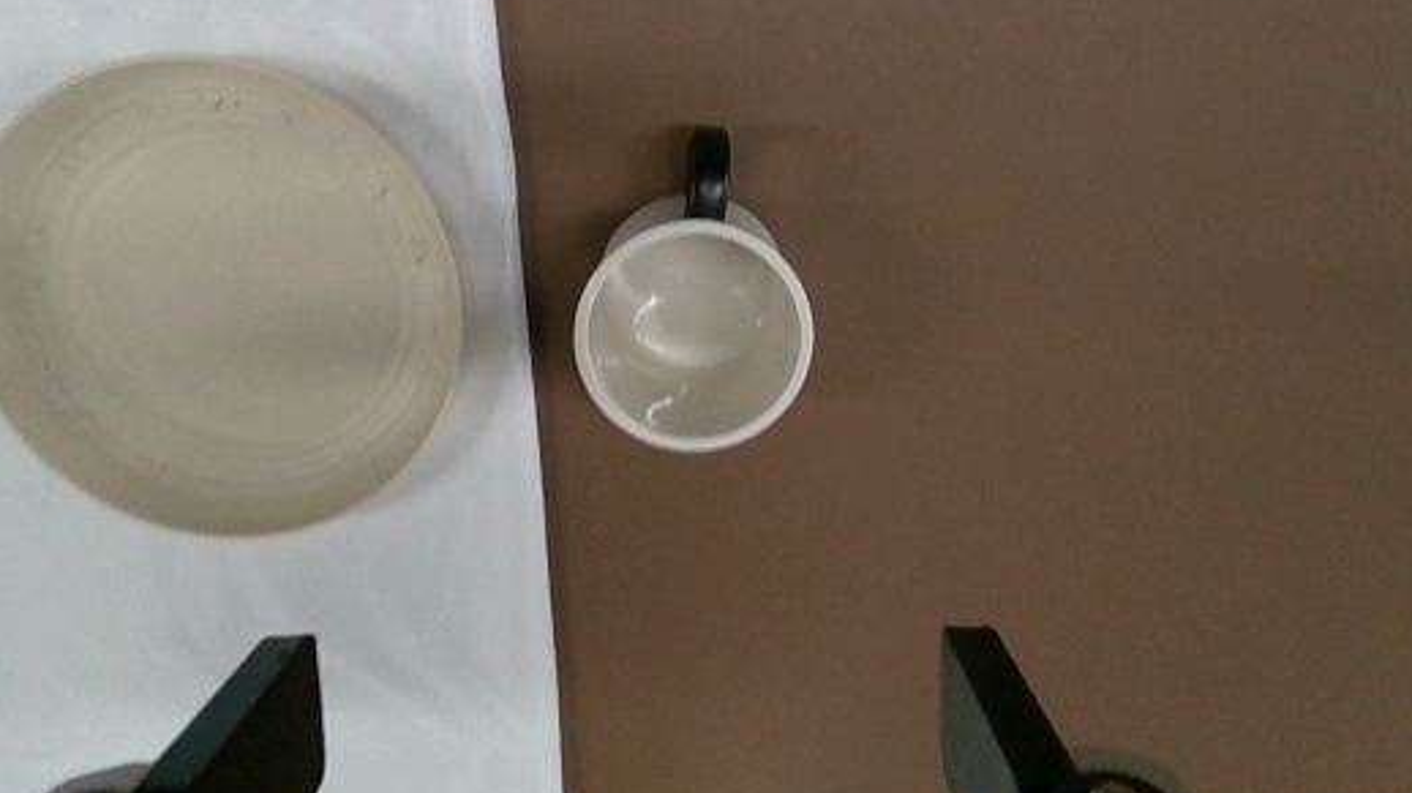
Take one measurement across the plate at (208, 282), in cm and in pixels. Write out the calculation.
True size ≈ 22.3 cm
Edge pixels: (208, 58), (208, 532)
Size in pixels = 532 - 58 = 474 px
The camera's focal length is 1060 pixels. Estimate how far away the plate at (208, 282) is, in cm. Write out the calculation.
Depth = focal length * true size / size in pixels = 1060 * 22.3 / 474 = 49.9 cm
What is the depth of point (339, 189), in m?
0.482
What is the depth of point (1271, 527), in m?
0.538
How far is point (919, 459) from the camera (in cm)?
52.6
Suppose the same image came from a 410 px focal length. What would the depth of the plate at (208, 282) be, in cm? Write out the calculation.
Depth = focal length * true size / size in pixels = 410 * 22.3 / 474 = 19.3 cm
